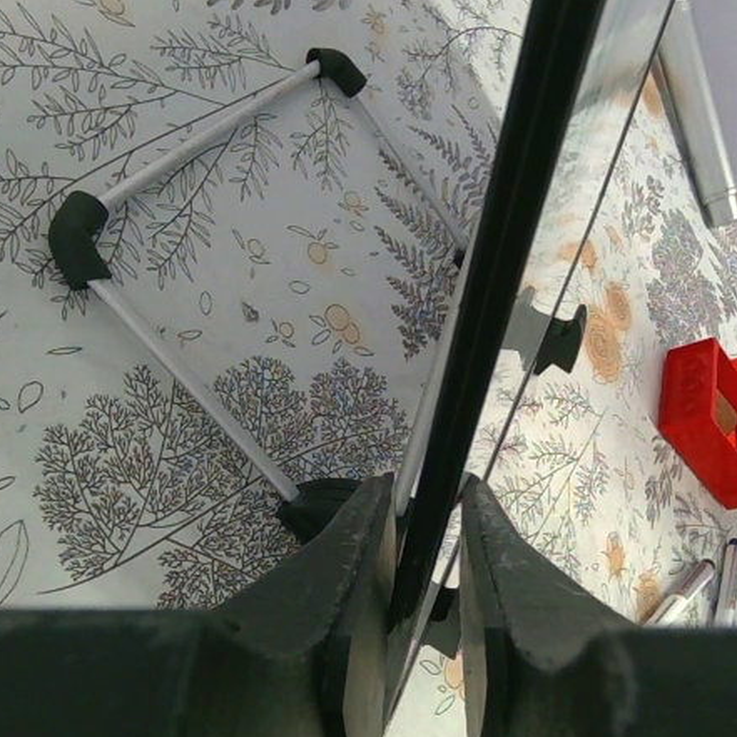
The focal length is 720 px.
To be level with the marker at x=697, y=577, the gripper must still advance 4.2 in.
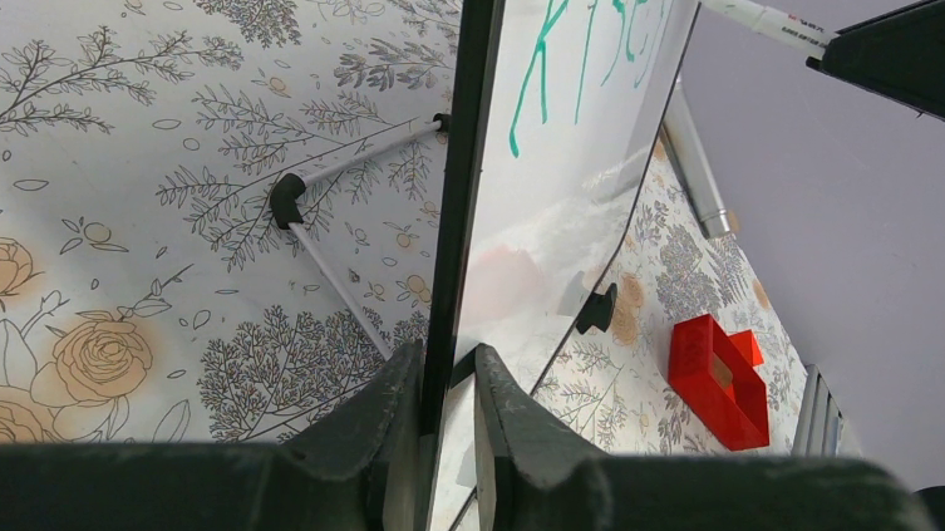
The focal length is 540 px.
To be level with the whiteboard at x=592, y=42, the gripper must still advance 2.3 in.
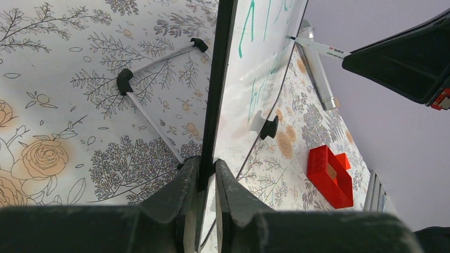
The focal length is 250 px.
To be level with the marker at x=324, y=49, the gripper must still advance 6.4 in.
